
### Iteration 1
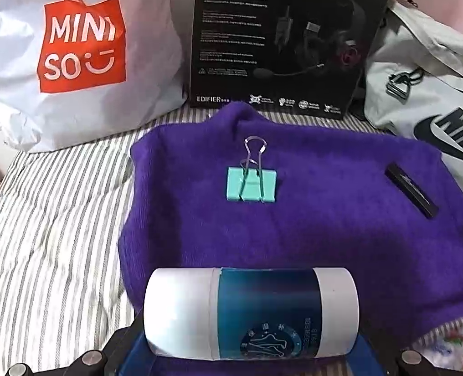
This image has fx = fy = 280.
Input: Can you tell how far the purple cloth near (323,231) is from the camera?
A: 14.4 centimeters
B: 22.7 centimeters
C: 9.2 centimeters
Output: B
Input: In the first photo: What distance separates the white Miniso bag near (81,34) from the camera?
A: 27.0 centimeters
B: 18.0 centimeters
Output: B
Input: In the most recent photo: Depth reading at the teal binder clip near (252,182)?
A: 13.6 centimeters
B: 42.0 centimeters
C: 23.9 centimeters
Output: C

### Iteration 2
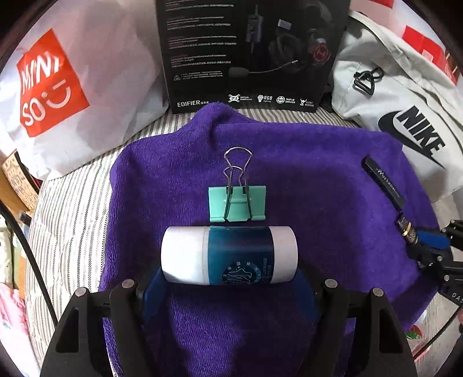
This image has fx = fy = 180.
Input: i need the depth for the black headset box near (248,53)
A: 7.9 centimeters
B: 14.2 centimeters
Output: B
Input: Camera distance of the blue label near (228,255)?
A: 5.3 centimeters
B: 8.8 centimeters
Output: B
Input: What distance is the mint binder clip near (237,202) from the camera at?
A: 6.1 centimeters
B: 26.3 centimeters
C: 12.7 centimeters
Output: C

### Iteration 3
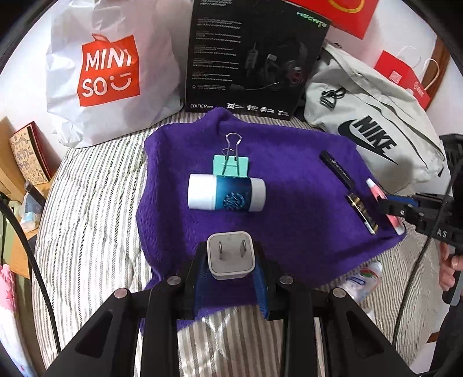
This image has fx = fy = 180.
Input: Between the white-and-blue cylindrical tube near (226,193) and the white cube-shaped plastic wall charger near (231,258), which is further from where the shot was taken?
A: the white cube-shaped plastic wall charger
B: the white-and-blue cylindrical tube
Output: B
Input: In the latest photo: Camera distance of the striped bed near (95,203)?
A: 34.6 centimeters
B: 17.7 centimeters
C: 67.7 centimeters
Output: B
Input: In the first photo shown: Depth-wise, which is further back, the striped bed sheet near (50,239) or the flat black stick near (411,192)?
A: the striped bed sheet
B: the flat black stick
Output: B

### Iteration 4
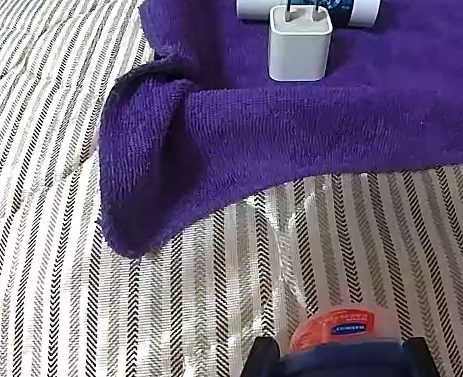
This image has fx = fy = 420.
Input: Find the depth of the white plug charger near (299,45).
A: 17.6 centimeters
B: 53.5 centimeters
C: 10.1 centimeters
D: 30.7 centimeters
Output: A
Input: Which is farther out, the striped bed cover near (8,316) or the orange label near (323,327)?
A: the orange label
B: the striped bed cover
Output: B
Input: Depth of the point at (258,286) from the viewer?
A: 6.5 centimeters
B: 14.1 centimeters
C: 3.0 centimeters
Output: B
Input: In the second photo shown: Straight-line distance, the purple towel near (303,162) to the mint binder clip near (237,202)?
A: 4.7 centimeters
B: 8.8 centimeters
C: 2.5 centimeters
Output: B
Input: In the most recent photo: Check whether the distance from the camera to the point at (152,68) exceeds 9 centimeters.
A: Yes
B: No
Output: A
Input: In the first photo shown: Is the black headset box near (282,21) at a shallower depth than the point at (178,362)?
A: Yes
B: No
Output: B
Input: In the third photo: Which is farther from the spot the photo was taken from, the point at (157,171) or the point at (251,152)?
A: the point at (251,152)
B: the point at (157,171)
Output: A
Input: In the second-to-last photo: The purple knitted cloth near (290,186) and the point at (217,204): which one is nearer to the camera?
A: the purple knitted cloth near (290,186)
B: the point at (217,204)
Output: B
